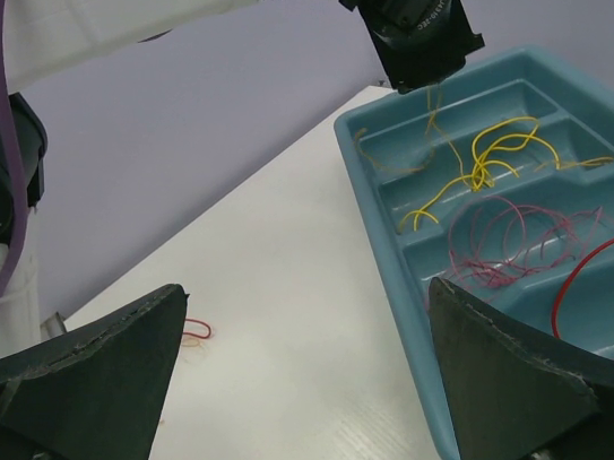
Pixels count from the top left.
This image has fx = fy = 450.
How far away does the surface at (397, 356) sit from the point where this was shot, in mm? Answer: 440
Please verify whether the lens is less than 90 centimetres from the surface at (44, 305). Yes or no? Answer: yes
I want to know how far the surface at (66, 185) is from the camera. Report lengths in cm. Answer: 65.3
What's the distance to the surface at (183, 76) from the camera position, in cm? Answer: 69.7
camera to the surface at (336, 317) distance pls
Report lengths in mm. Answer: 505
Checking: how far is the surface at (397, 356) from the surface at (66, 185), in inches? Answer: 20.6
